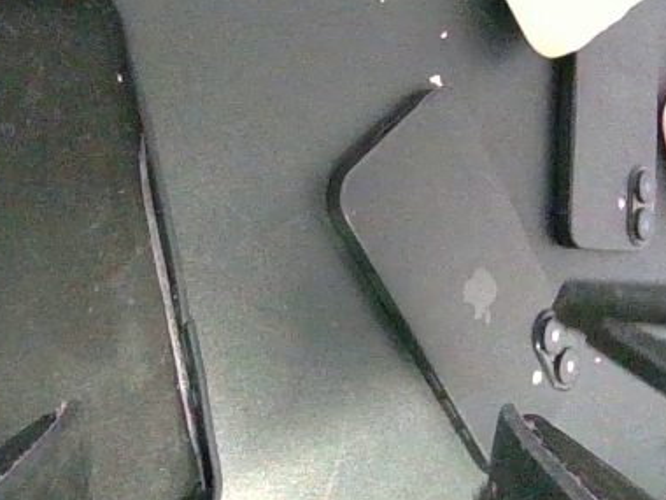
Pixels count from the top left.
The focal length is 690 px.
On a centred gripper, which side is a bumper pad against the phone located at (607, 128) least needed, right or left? Left
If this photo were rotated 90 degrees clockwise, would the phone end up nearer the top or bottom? Bottom
